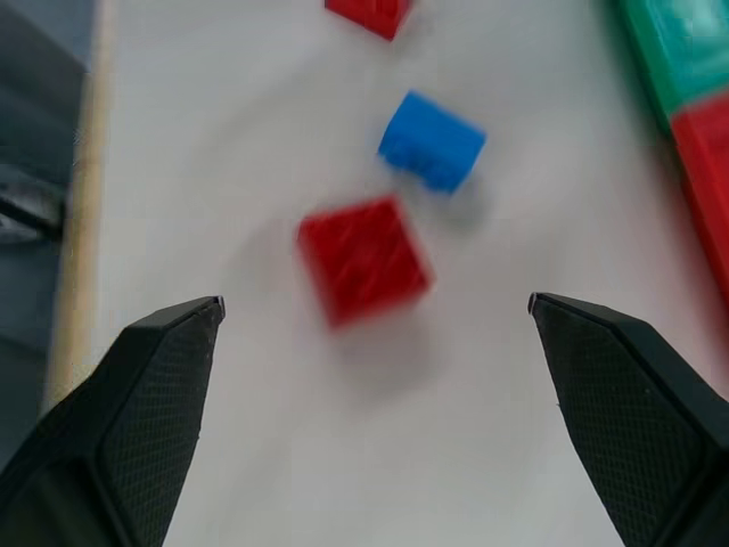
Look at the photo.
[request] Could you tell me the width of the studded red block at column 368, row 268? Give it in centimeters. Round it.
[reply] Probably around 3 cm.
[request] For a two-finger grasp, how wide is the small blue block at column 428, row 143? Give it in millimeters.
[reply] Close to 32 mm.
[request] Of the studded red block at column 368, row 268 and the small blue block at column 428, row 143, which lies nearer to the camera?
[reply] It looks like the studded red block is nearer.
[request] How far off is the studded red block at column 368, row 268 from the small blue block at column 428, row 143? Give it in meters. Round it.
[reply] Roughly 0.05 m.
